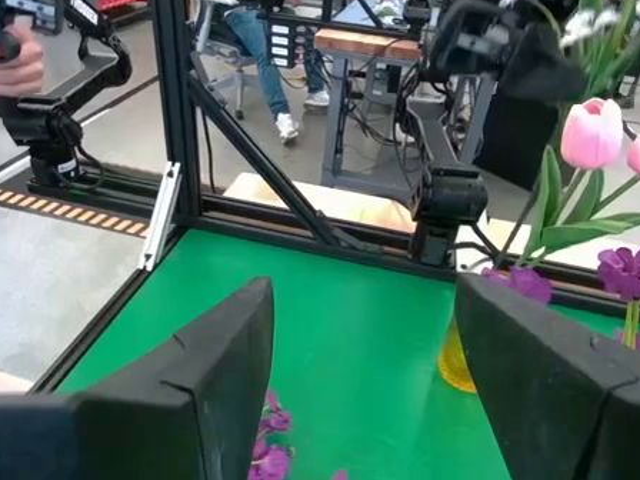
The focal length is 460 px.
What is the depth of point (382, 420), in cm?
45.4
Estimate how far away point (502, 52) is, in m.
0.402
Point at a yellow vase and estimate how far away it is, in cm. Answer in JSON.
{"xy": [453, 367], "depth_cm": 48.6}
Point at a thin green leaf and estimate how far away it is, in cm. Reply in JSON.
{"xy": [583, 209], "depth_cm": 33.2}
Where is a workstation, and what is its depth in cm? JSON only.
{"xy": [362, 255], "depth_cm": 64.6}
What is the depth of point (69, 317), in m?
1.573
